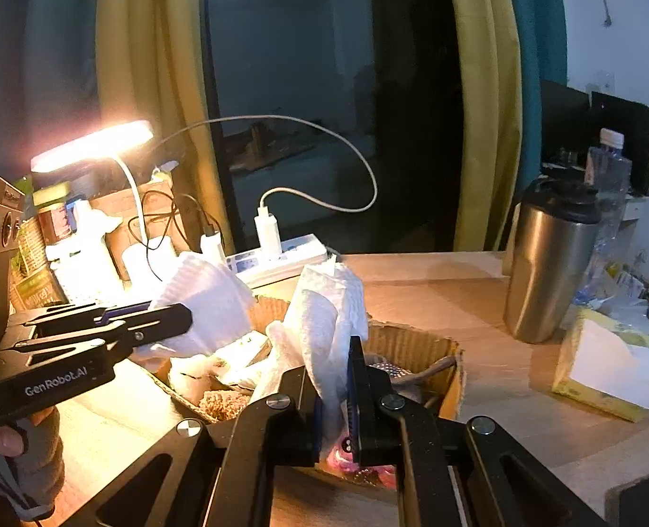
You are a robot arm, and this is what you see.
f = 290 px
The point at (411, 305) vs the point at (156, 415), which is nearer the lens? The point at (156, 415).
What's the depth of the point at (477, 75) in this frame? 57.7 cm.
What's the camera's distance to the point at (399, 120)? 76.4 cm.
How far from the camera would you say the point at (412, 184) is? 84.6 cm.
